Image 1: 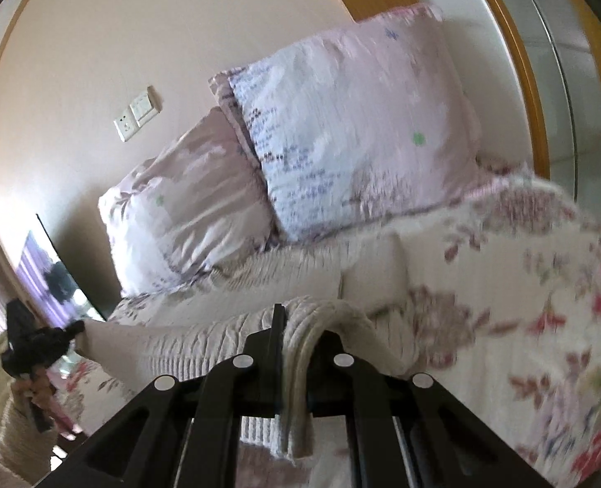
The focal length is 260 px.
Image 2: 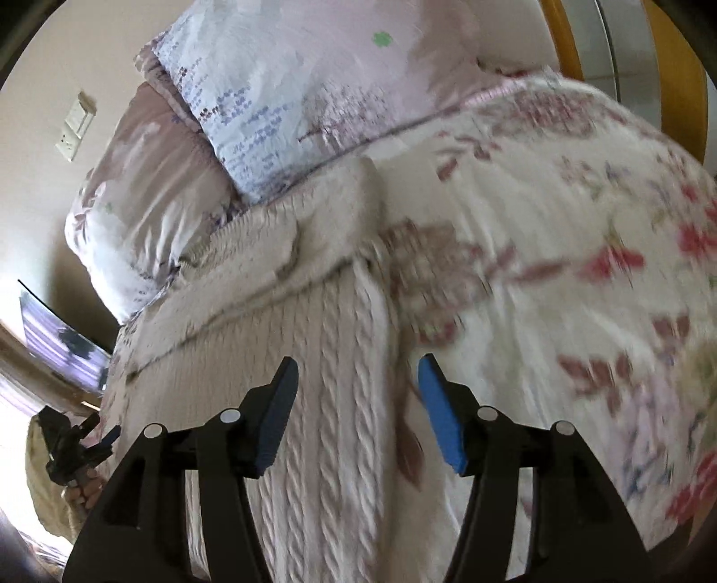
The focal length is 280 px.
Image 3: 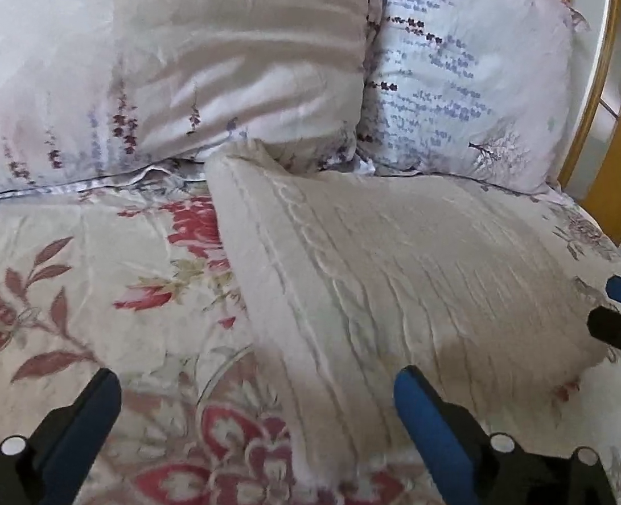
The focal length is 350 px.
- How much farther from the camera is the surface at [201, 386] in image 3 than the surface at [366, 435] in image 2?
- 2.5 centimeters.
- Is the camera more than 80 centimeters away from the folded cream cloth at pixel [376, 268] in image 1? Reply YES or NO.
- NO.
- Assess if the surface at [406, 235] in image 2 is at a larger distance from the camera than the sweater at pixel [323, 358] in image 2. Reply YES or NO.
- YES.
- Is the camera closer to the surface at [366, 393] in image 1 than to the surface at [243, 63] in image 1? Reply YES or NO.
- YES.
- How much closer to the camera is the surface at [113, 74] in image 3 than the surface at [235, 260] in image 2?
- 10.3 centimeters.
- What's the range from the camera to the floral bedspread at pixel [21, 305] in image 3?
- 15.9 centimeters.
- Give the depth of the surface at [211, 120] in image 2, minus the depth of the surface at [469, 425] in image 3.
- 23.8 centimeters.
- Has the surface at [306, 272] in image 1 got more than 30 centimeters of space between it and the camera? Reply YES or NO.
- YES.
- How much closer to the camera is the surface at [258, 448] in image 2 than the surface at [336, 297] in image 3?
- 7.5 centimeters.
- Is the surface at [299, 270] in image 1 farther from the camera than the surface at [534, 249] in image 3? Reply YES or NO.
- YES.
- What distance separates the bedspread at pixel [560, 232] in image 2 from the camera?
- 14.0 centimeters.
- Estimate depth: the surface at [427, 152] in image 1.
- 36.2 centimeters.
